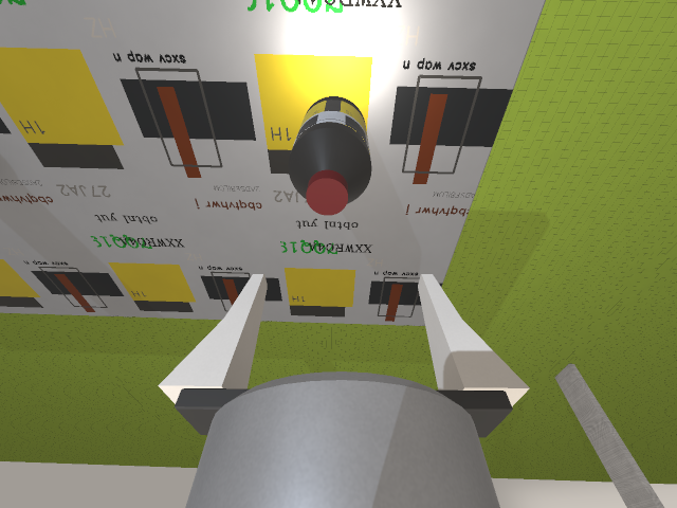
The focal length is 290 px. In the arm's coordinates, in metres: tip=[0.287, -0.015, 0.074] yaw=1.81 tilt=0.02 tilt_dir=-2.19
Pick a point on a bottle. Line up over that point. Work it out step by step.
Bottle: pixel (331, 156)
Spot straight below the gripper: (344, 192)
Gap right in the image ≈ -0.009 m
Gap up in the image ≈ 0.017 m
Image right, in the arm's axes = (cos(yaw), sin(yaw)) = (cos(1.81), sin(1.81)) = (-0.237, 0.972)
Image up, in the arm's axes = (-sin(yaw), cos(yaw)) = (-0.972, -0.237)
Move = gap right × image right + gap up × image up = -0.009 × (-0.237, 0.972) + 0.017 × (-0.972, -0.237) = (-0.014, -0.013) m
Goal = tip + move = (0.287, -0.015) + (-0.014, -0.013) = (0.273, -0.028) m
Distance to move = √((-0.014)² + (-0.013)²) = 0.019 m
Lined up before moving (within 0.02 m)? 0.019 < 0.02, so yes
